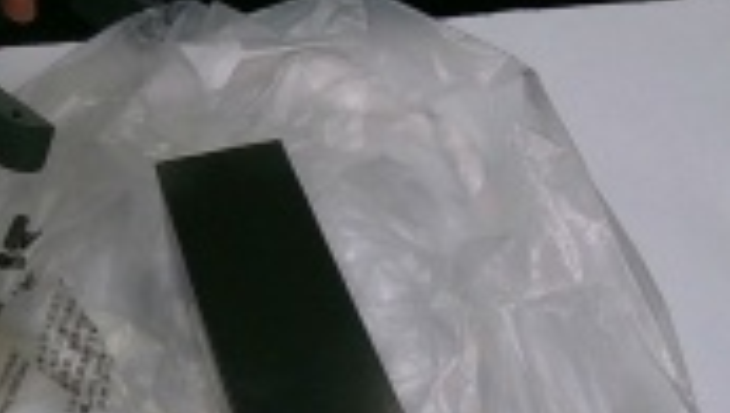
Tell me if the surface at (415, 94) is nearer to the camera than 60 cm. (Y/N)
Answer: Y
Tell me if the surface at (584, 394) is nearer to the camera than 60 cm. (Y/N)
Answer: Y
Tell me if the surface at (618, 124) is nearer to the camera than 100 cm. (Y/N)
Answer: Y
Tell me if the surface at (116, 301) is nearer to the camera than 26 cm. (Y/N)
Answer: N
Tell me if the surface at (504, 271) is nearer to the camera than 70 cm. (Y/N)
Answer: Y
